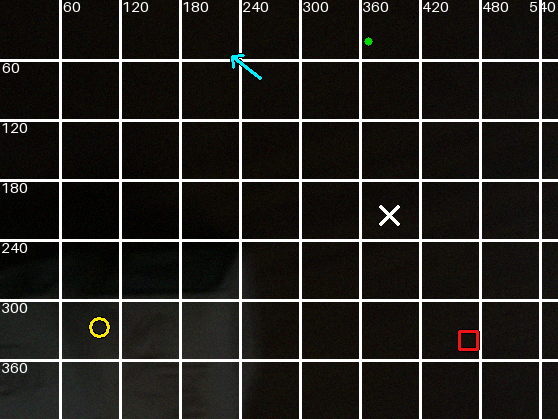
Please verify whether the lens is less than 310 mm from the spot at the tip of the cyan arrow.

yes

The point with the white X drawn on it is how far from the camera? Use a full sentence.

The point with the white X drawn on it has a depth from the camera of 156 mm.

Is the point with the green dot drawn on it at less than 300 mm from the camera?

yes

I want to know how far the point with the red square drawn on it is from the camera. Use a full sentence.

The point with the red square drawn on it lies at roughly 162 mm from the camera.

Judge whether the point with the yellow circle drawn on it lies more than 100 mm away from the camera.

yes

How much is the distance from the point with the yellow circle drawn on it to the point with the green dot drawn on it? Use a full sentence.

In the real scene, the point with the yellow circle drawn on it and the point with the green dot drawn on it are separated by 81 mm, point to point.

